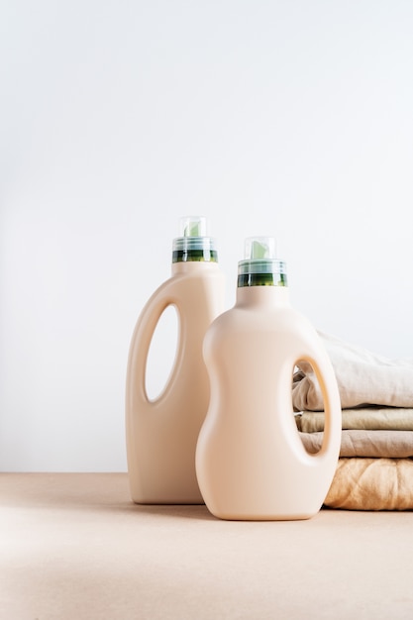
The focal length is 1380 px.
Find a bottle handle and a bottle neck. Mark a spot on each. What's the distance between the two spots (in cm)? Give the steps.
Bottle handle: at (146, 341), depth ≈ 143.8 cm
Bottle neck: at (262, 296), depth ≈ 135.9 cm
Gap across the image ≈ 12.7 cm
Depth gap = 143.8 − 135.9 = 7.9 cm
Straight-line distance = √(gap across the image² + depth gap²) = √(12.7² + 7.9²) = 15.0 cm
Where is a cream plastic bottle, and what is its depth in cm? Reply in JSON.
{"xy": [187, 376], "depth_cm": 142.8}
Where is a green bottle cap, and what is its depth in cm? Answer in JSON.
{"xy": [261, 263], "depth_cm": 136.5}
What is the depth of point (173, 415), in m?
1.42
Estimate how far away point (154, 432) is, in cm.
142.3
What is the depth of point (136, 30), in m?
1.79
